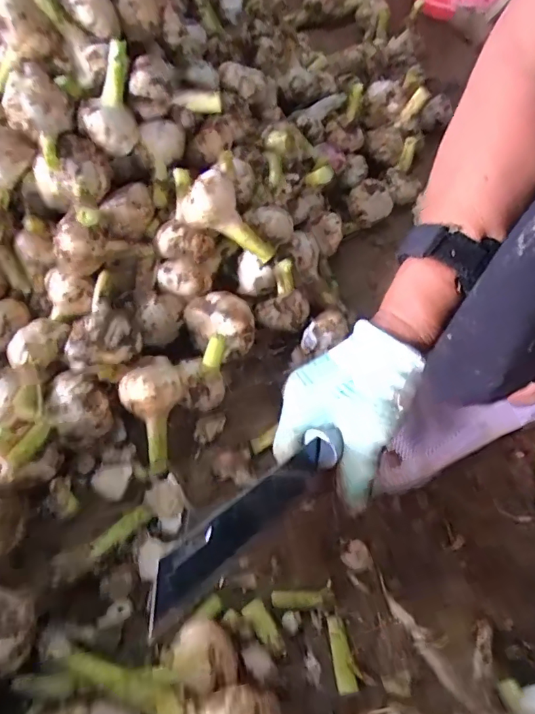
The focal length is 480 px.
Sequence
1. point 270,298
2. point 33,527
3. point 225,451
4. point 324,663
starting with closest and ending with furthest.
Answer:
point 324,663, point 33,527, point 225,451, point 270,298

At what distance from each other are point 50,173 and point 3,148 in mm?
46

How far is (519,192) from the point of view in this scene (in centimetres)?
27.8

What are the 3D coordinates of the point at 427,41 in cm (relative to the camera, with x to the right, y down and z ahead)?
(27.2, -53.5, 82.2)

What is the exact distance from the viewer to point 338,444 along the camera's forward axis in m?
0.289

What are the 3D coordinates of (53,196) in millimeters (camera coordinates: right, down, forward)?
(-175, -131, 398)

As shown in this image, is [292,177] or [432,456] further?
[292,177]

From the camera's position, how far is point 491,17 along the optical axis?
87.2 cm

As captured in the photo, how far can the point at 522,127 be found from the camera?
0.269m

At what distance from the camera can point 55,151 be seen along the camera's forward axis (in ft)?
1.253

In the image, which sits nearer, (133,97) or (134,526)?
(134,526)

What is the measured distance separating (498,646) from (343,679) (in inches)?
4.63

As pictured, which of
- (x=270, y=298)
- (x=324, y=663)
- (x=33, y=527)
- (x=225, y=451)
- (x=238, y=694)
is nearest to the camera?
(x=238, y=694)

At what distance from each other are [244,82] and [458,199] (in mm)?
331

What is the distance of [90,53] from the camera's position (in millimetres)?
426

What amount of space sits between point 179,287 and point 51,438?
168 millimetres

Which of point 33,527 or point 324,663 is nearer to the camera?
point 324,663

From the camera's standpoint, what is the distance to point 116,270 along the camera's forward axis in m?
0.433

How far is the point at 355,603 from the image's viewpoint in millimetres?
357

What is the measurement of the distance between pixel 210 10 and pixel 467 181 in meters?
0.458

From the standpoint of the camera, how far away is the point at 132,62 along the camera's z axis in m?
0.429

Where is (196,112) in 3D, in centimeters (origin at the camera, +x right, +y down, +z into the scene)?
(-6.6, -23.0, 45.4)

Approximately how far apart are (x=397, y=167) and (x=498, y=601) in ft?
1.572
